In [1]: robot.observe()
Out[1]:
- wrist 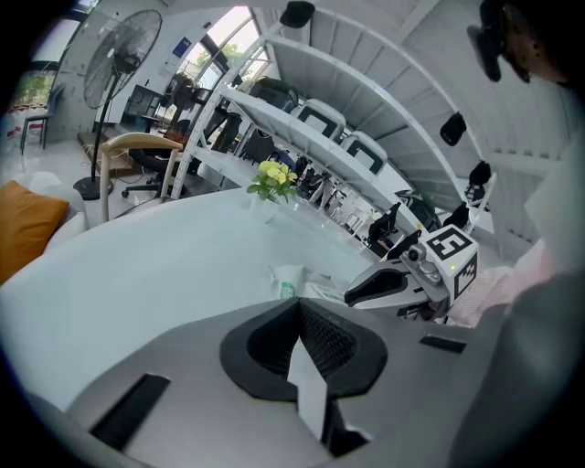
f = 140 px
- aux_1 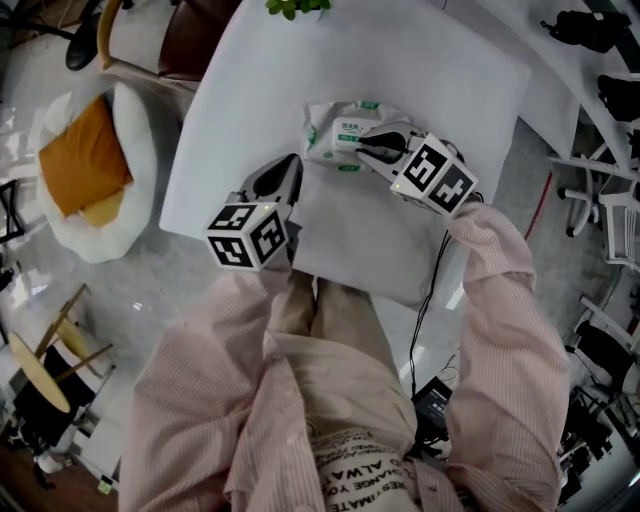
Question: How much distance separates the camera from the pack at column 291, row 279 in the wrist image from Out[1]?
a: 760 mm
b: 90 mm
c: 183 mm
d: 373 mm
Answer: c

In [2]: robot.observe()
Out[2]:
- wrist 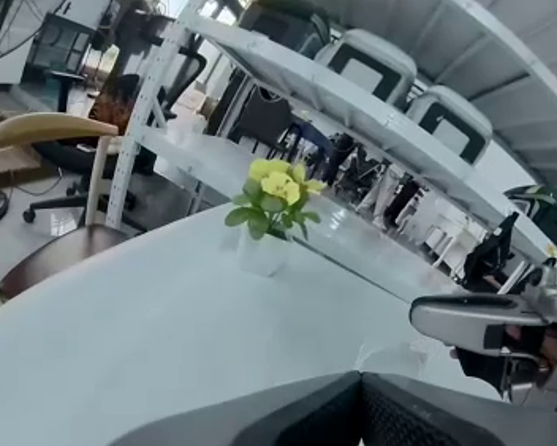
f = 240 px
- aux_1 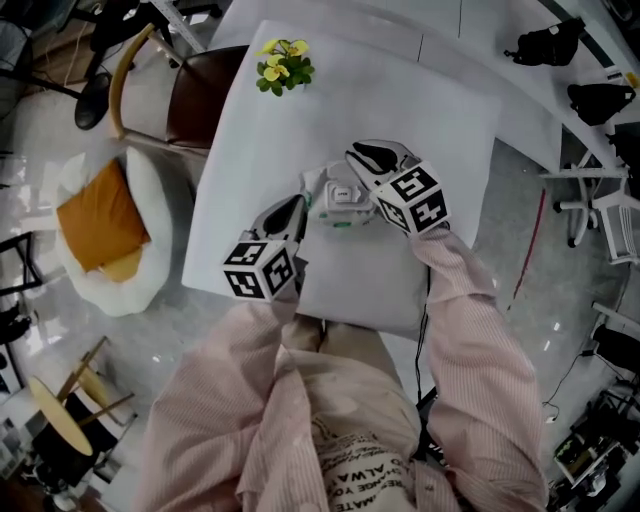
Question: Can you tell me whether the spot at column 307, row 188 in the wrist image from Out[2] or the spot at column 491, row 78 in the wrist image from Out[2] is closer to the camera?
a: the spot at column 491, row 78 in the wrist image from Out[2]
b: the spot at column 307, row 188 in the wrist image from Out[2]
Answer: b

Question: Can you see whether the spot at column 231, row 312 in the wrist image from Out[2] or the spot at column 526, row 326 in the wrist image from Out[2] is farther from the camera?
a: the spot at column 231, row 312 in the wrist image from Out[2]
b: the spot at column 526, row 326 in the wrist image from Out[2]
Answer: a

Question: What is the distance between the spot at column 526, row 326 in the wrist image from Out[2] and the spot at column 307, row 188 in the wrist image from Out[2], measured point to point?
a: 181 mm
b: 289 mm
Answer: b

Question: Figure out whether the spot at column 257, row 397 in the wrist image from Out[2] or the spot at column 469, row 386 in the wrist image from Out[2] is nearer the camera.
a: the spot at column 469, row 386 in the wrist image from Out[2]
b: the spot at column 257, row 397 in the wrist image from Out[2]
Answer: b

